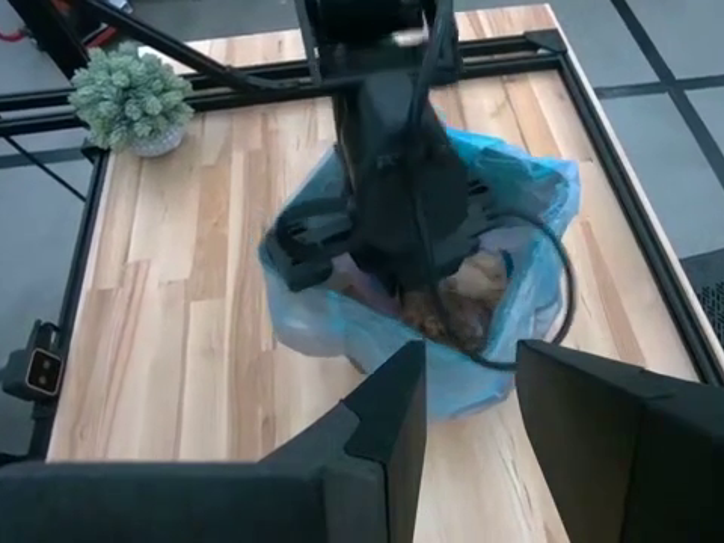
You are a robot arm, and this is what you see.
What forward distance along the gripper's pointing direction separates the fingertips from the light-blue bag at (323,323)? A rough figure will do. 23 cm
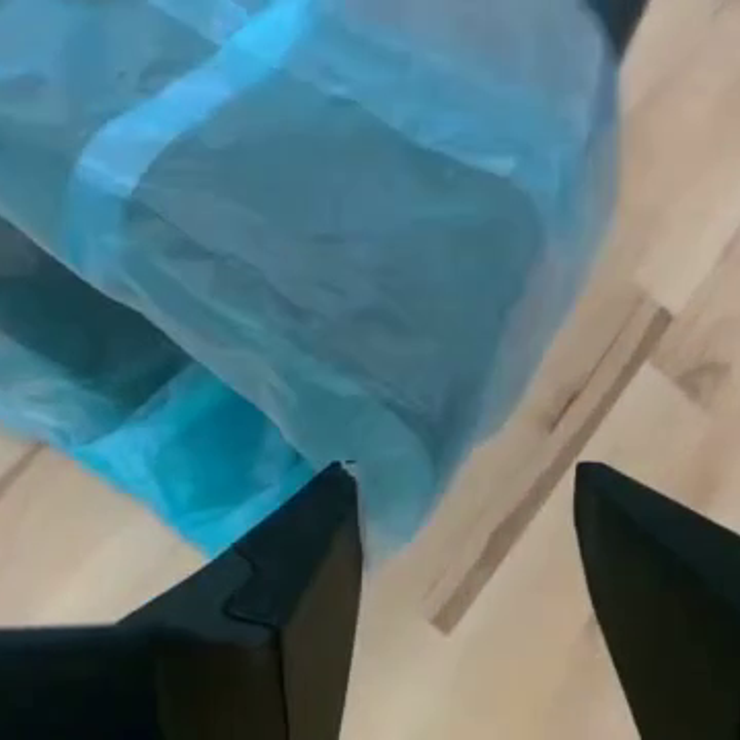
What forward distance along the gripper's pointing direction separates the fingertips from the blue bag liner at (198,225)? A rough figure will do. 1 cm
